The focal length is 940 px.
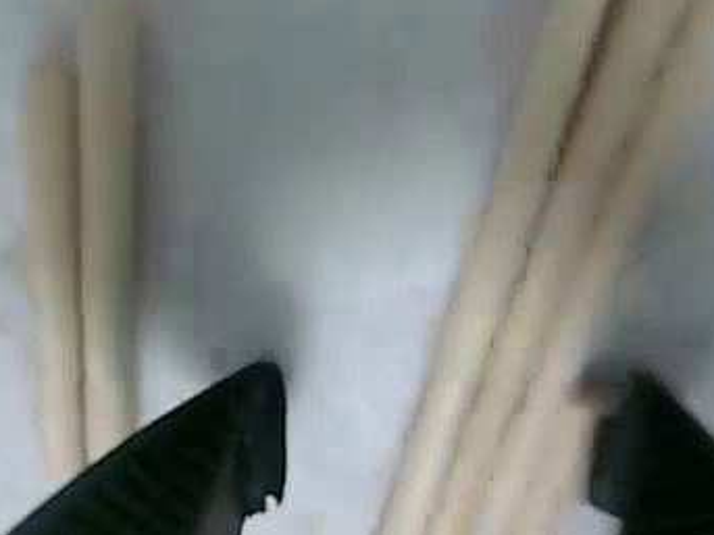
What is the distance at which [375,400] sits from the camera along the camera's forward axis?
0.491 feet

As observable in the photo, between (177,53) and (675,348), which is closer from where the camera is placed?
(177,53)

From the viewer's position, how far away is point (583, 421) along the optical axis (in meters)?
0.154

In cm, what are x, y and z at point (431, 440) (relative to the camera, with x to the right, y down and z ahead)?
(1.2, 2.8, 15.2)

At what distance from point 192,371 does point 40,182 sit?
0.038 meters

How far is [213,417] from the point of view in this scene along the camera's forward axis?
12.1 centimetres

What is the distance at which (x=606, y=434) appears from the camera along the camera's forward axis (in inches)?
5.07

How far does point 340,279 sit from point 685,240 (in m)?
0.051

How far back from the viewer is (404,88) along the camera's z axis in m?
0.124

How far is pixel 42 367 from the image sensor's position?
134mm

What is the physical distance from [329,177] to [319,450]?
1.91 inches

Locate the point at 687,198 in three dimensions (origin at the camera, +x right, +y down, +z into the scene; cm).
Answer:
(4.7, -1.0, 13.8)

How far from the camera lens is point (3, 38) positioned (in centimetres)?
11.3

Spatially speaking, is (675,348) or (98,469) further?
(675,348)

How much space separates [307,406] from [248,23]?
0.062m

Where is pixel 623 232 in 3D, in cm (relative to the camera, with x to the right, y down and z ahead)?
(3.8, -0.5, 13.8)

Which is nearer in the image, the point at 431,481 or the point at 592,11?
the point at 592,11

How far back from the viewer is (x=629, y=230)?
0.139 m

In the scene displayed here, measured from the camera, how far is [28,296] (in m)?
0.130

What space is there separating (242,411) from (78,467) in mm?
36

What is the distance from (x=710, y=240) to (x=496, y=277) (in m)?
0.033
